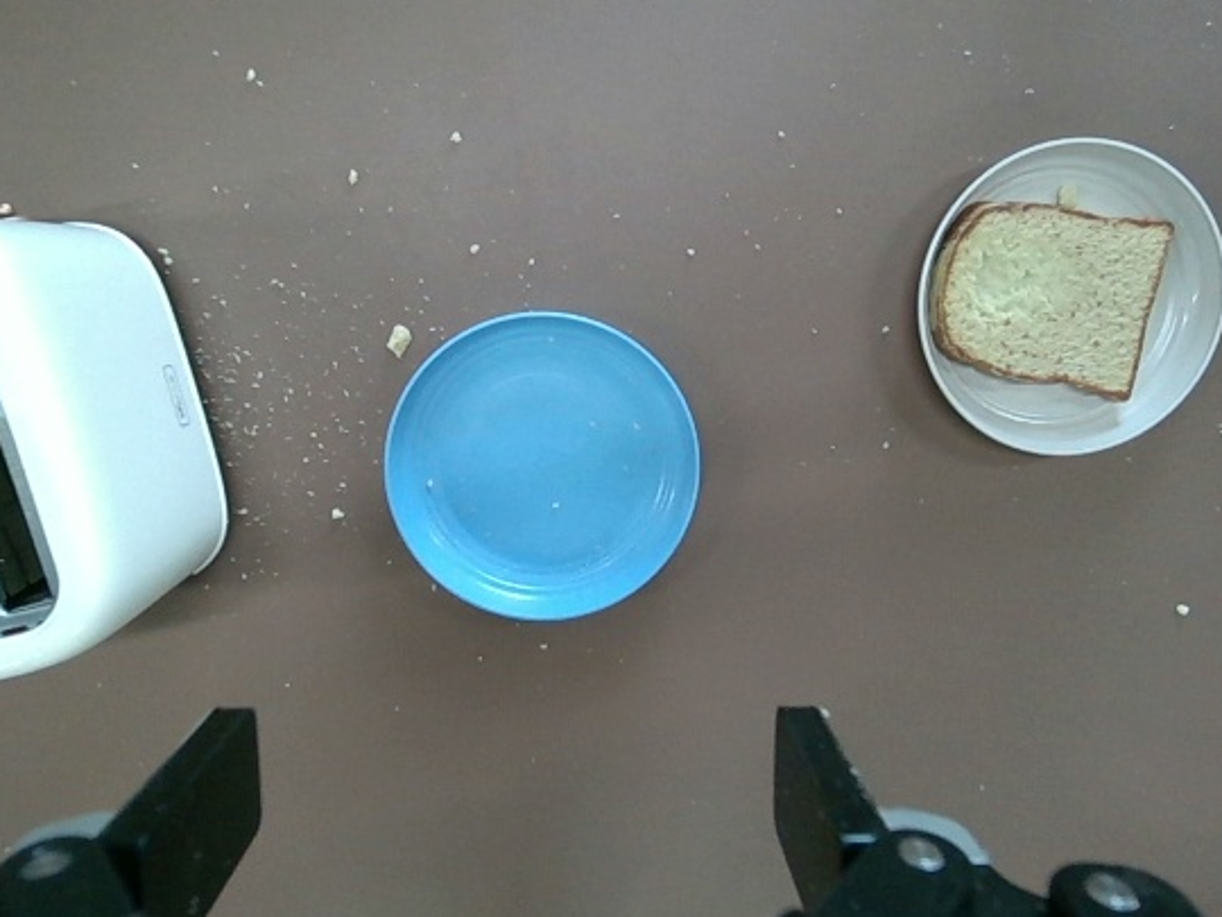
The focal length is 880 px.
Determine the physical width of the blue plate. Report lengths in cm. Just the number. 19.7
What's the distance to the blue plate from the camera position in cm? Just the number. 56.5
